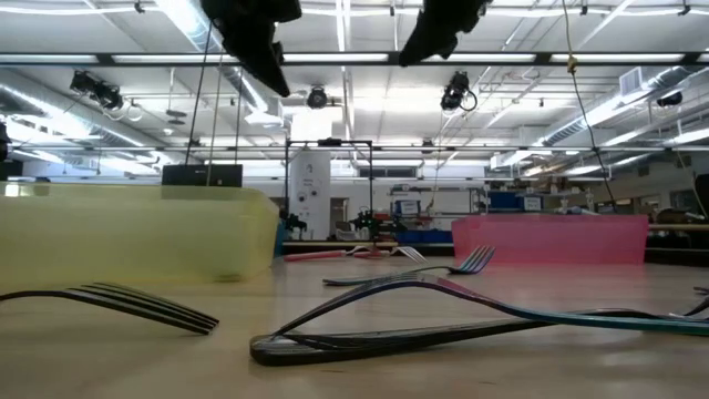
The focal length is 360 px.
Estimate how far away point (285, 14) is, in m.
0.479
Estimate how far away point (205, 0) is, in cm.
37.1
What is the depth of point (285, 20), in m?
0.489
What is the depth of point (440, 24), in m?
0.401
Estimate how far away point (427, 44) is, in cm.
40.3
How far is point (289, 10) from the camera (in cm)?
47.1
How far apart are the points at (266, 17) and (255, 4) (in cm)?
3.6
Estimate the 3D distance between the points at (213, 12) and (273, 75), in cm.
9.6
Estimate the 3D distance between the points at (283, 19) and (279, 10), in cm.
2.2
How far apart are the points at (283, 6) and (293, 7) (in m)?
0.014
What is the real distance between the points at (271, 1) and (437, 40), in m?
0.208
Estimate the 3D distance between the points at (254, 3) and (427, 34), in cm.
21.2
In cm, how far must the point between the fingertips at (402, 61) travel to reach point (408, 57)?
1.4
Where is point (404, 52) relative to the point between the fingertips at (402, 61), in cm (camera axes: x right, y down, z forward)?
0.1, -0.5, -1.3
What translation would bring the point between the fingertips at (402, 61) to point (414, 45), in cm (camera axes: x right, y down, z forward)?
1.1, -1.1, -1.6
